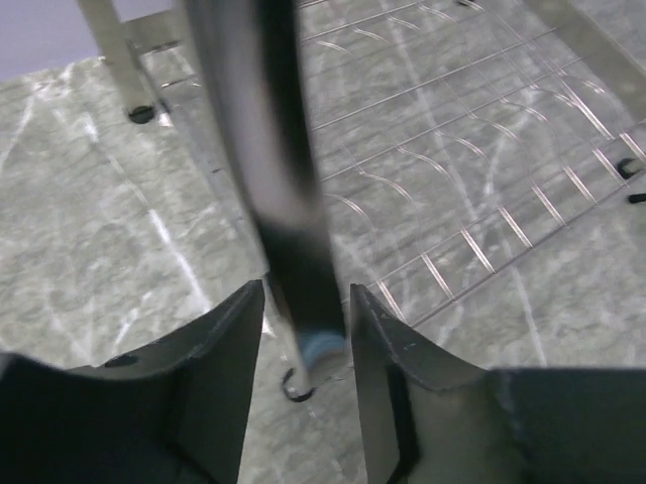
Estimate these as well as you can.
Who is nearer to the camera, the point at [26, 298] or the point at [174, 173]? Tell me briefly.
The point at [26, 298] is closer to the camera.
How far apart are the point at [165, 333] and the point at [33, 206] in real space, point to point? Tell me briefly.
0.143 m or so.
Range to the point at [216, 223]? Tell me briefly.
0.310 m, roughly.
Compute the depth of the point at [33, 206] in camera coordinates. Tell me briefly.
0.295 m from the camera.
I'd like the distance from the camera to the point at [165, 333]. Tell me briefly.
About 0.274 m from the camera.
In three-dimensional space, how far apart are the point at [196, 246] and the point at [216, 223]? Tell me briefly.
Roughly 0.024 m in a straight line.
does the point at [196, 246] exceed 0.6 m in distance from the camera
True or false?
false
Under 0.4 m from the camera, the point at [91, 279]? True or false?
true
